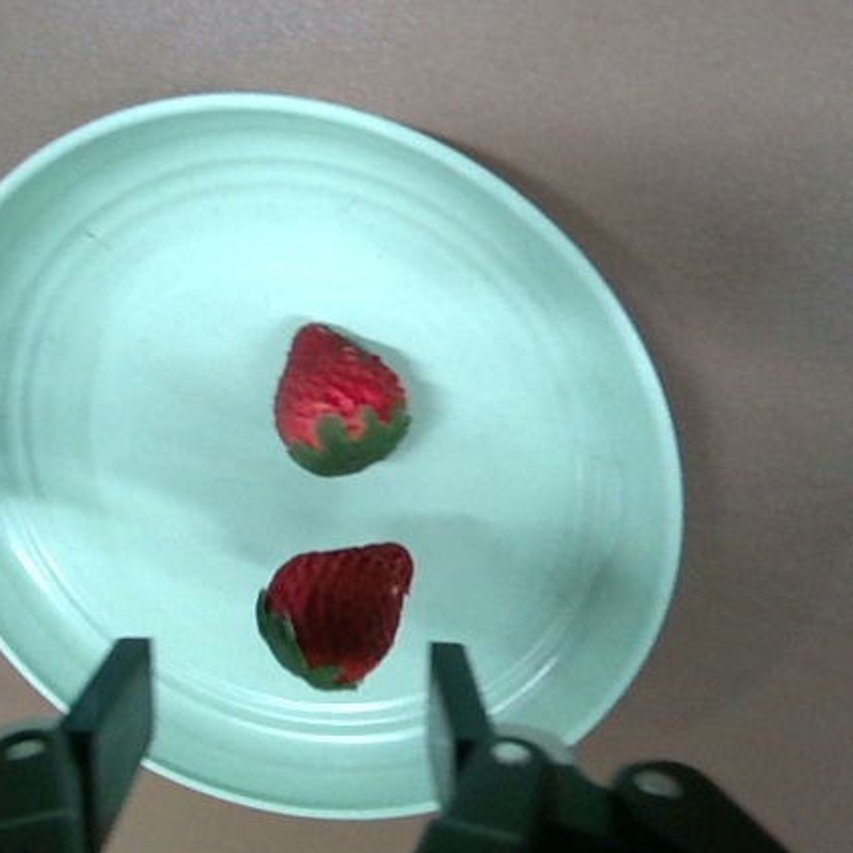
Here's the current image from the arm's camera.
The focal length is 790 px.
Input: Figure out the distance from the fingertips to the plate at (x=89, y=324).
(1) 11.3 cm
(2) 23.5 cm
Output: 1
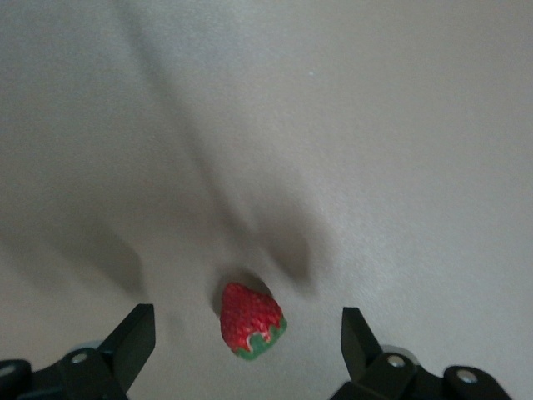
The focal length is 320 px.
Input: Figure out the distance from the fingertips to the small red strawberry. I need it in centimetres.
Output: 1.3 cm
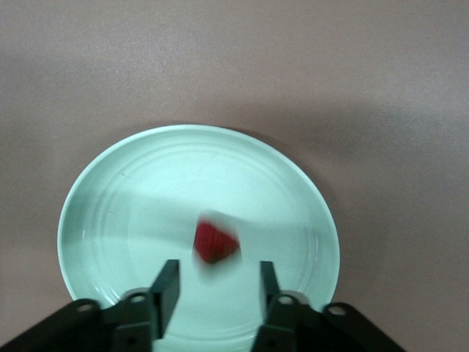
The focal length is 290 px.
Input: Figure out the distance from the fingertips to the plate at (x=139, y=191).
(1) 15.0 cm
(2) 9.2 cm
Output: 2
